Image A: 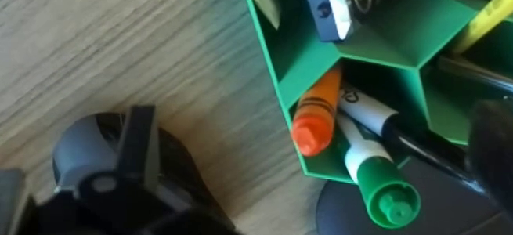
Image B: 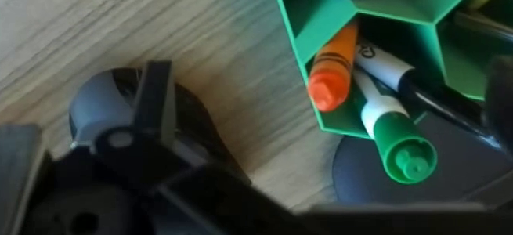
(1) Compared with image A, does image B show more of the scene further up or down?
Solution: down
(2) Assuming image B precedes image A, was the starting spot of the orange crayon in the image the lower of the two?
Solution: no
